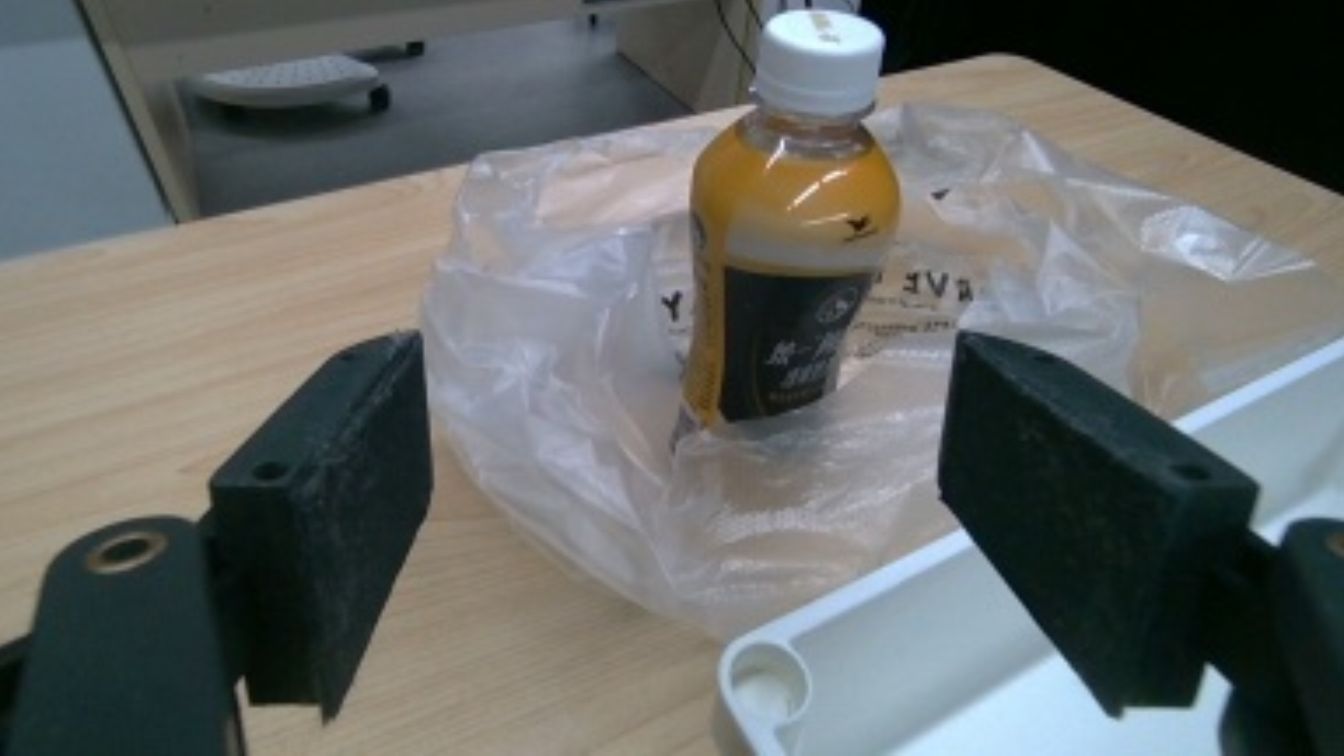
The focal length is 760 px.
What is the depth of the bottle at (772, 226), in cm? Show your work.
Physical size: about 5.4 cm
Endpoints: (692, 221), (895, 236)
Size in pixels = sqrt((895 - 692)^2 + (236 - 221)^2) = 204 px
Distance = focal length * physical size / size in pixels = 760 * 5.4 / 204 = 20.1 cm
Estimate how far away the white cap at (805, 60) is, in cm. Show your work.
Physical size: about 2.7 cm
Endpoints: (762, 53), (876, 72)
Size in pixels = sqrt((876 - 762)^2 + (72 - 53)^2) = 116 px
Distance = focal length * physical size / size in pixels = 760 * 2.7 / 116 = 17.7 cm
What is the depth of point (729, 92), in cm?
170.7
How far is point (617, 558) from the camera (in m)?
0.175
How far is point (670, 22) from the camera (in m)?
1.831
